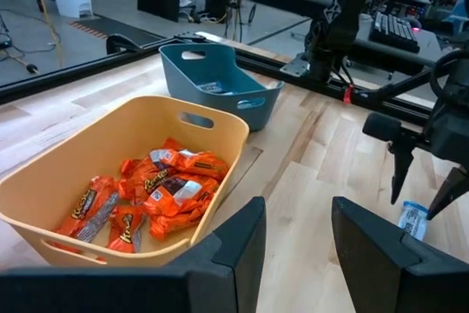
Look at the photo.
* **gripper advance to level with the yellow bin at pixel (37, 195):** 10.4 cm
* **the yellow bin at pixel (37, 195) left/right from fingers:** left by 20.1 cm
